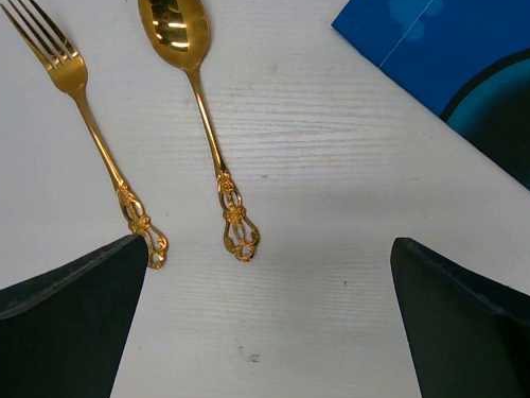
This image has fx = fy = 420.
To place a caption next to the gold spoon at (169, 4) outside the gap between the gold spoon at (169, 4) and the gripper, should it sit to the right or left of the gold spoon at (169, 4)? Left
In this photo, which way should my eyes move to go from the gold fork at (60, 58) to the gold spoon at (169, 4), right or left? Right
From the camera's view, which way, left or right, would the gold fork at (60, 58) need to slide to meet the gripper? Right
